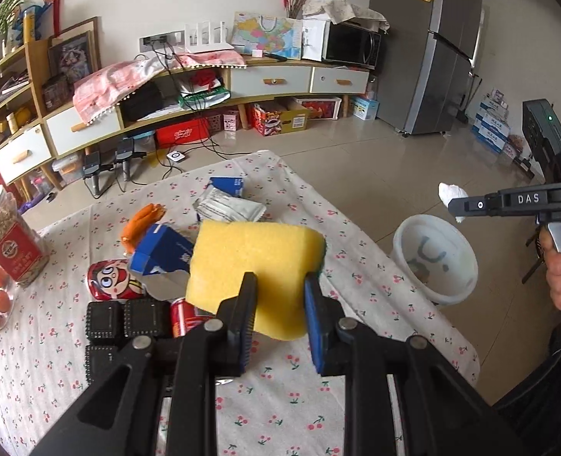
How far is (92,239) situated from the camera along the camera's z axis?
29.2 centimetres

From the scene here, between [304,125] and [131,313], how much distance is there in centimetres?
131.2

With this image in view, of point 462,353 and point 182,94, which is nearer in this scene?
point 462,353

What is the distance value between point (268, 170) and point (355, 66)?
131.8 cm

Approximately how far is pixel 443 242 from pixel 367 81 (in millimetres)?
1422

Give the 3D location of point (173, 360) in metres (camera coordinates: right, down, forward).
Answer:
(-0.034, 0.043, 0.063)

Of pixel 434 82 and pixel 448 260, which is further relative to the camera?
pixel 434 82

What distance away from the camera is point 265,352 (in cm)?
22.7

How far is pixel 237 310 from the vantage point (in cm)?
8.4

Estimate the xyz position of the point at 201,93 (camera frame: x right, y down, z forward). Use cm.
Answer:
(-37.6, -63.9, 95.4)

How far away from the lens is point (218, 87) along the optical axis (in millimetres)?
992

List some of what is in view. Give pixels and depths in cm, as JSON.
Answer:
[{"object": "yellow sponge block", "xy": [251, 263], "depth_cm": 12.6}]

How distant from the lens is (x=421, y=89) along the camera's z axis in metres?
1.147

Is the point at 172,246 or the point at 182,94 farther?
the point at 182,94

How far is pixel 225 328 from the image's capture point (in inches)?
2.92

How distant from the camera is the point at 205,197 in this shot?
0.339 m

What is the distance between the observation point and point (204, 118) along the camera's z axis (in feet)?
3.613

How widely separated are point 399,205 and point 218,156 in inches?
33.33
